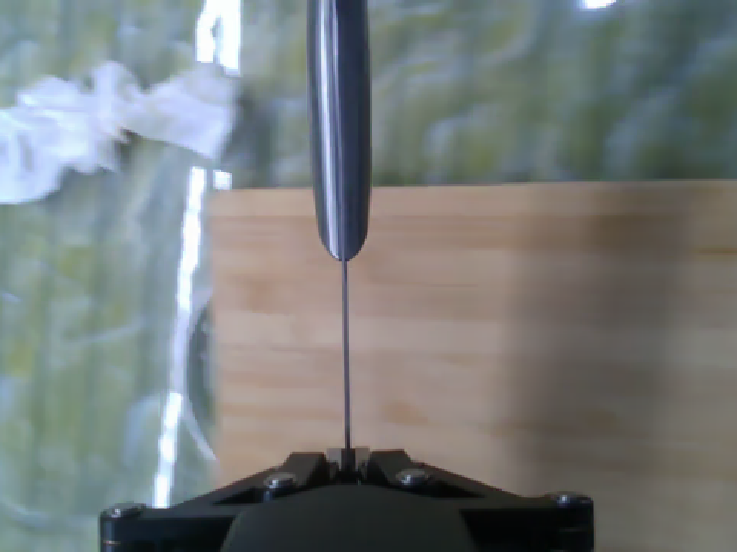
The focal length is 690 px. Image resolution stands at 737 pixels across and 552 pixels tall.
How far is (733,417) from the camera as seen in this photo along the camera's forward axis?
0.354 meters

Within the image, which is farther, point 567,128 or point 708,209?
point 567,128

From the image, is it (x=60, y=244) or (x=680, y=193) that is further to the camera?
(x=60, y=244)

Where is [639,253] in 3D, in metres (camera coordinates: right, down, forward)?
(0.141, -0.012, 0.364)

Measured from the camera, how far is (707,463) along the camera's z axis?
1.172 feet

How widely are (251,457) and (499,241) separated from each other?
0.201 metres

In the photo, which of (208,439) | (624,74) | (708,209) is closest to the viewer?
(708,209)

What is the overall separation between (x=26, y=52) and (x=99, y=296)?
0.180 metres

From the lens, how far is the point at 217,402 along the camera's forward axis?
45.4 centimetres

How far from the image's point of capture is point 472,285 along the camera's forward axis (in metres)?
0.389

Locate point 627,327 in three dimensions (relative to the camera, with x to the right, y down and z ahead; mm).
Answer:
(135, 27, 366)

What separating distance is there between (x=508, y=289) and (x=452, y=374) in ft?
0.191

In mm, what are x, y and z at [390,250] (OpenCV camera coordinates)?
(13, -15, 402)

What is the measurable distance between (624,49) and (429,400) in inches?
8.72

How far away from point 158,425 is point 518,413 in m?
0.241

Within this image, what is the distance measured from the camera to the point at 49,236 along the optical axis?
488 mm

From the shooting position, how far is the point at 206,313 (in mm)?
456

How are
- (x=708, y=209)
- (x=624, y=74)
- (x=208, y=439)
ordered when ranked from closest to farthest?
(x=708, y=209)
(x=624, y=74)
(x=208, y=439)

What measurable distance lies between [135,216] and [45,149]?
7.9cm

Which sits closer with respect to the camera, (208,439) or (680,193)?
(680,193)

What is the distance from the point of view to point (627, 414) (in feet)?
1.204

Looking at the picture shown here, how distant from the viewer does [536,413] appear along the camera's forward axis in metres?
0.380

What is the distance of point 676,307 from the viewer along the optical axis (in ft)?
1.181
